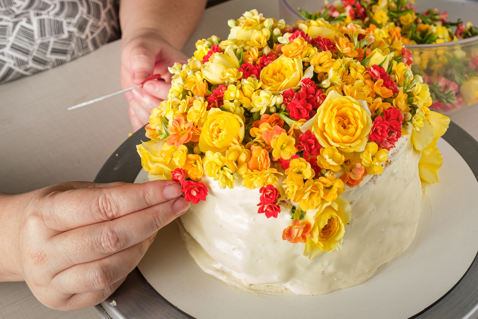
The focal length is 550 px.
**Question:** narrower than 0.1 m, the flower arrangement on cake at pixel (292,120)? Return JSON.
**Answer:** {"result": false}

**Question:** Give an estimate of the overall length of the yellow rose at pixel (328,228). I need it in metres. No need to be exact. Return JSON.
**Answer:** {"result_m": 0.05}

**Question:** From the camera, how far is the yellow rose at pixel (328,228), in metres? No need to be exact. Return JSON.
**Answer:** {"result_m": 0.37}

